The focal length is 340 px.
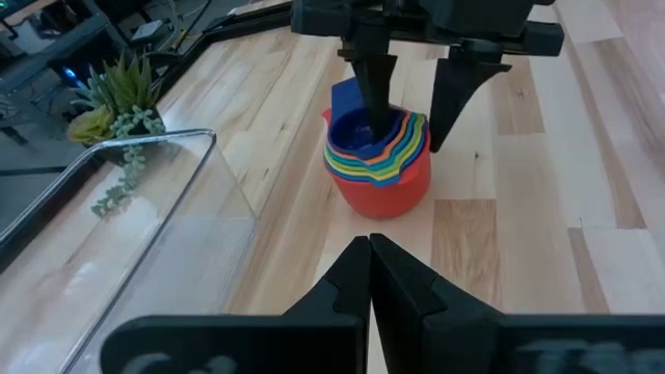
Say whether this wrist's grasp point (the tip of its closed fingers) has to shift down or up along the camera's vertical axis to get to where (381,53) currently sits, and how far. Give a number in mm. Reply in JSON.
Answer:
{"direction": "up", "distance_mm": 105}

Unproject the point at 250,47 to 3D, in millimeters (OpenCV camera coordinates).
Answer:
(-159, -268, 627)

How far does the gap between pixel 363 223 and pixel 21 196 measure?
3.00 metres

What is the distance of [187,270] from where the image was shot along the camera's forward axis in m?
0.31

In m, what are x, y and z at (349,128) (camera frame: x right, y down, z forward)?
(0.011, -0.048, 0.257)

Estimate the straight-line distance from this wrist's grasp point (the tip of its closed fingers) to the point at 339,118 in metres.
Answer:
0.16

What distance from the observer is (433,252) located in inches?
9.61

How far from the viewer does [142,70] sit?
425 millimetres

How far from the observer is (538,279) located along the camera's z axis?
8.27 inches

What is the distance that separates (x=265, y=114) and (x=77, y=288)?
282mm

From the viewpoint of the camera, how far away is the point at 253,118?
449mm

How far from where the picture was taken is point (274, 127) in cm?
41.9

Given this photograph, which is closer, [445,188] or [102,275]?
[445,188]

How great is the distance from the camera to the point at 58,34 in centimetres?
285.1

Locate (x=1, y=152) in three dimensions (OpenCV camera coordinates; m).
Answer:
(-2.999, -0.347, 2.996)

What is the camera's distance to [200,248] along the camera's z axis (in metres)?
0.32

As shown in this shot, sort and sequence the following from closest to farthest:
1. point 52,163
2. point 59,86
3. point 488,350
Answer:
point 488,350 < point 52,163 < point 59,86

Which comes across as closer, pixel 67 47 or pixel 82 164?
pixel 82 164

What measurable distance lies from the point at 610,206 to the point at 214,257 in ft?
1.03

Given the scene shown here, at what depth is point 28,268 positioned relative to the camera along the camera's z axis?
0.38 meters

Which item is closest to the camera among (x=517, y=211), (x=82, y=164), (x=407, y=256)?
(x=407, y=256)

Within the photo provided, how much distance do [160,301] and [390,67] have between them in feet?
0.88

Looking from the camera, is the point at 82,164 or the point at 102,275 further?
the point at 82,164

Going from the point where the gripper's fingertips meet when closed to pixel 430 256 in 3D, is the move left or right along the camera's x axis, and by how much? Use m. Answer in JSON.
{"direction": "right", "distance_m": 0.058}

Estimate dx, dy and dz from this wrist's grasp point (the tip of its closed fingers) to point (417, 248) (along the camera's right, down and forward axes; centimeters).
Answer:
(5.1, 2.4, 14.1)

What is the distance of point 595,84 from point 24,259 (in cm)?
64.0

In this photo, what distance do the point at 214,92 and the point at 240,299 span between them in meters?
0.39
